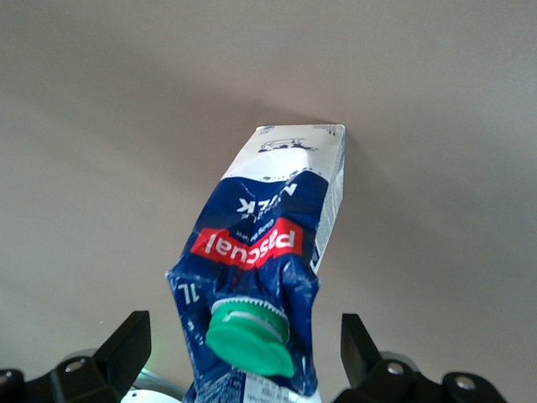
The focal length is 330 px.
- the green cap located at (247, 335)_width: 3cm
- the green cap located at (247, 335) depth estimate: 11cm
